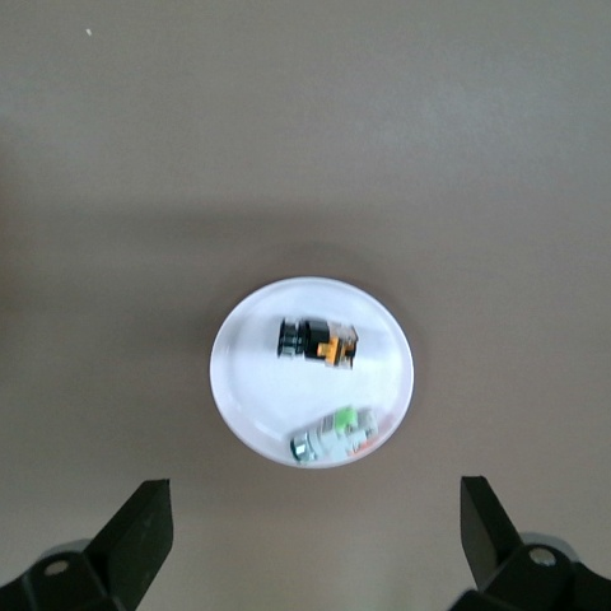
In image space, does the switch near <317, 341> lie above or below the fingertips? above
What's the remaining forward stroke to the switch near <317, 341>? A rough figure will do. 25cm
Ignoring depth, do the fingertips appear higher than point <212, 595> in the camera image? yes
